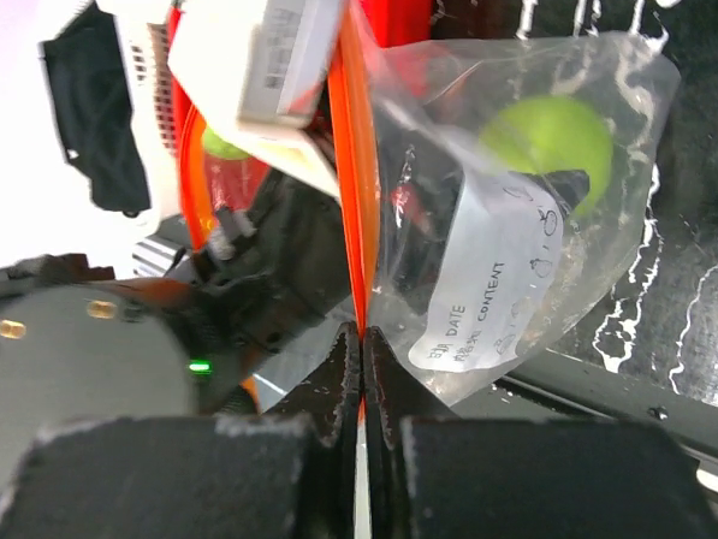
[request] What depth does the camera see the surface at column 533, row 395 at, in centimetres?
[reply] 35.5
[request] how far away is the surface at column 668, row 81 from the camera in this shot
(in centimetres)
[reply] 26.2
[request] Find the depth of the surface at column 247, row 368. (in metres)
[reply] 0.183
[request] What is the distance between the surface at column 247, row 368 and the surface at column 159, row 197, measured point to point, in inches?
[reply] 17.1
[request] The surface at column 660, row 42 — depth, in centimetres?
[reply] 26.2
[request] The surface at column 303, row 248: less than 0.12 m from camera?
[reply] nope
